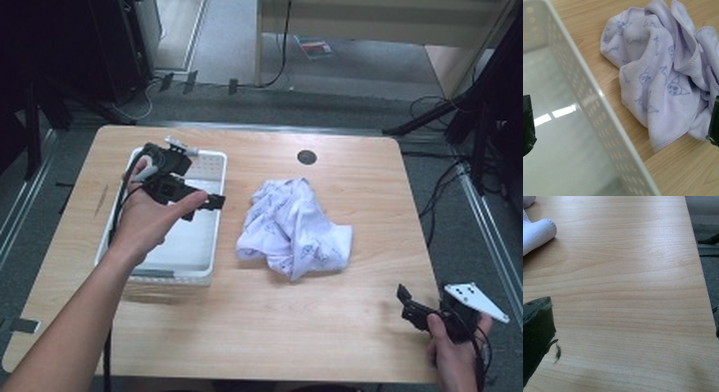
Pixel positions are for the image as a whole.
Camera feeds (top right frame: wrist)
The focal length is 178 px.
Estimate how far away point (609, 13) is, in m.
0.32
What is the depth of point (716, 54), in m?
0.23
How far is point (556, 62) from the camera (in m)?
0.26
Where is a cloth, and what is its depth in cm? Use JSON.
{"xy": [667, 77], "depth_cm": 21.9}
